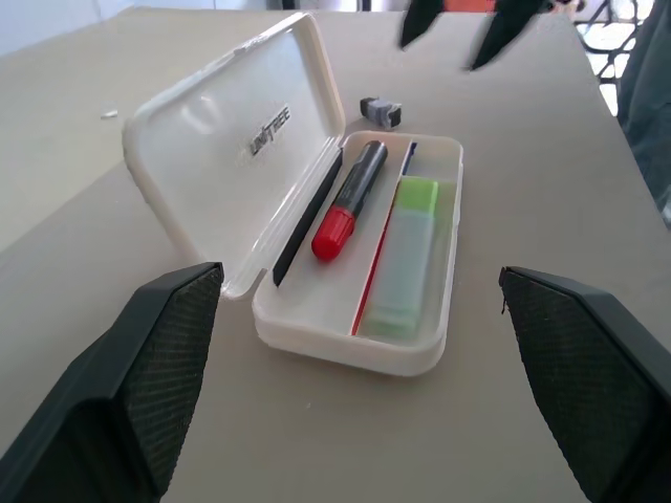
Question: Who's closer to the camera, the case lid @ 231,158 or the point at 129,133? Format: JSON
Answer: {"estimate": "point at 129,133"}

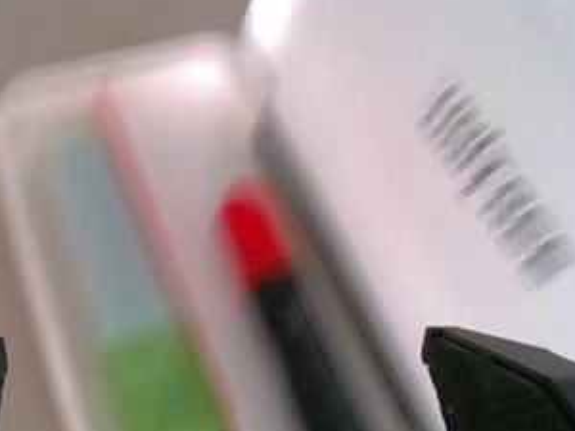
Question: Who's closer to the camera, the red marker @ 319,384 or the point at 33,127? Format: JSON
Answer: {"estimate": "red marker @ 319,384"}

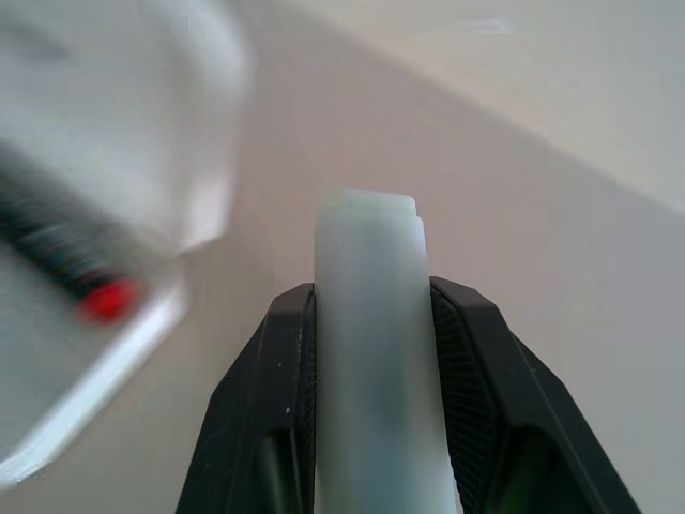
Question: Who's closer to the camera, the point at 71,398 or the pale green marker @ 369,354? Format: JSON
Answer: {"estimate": "pale green marker @ 369,354"}

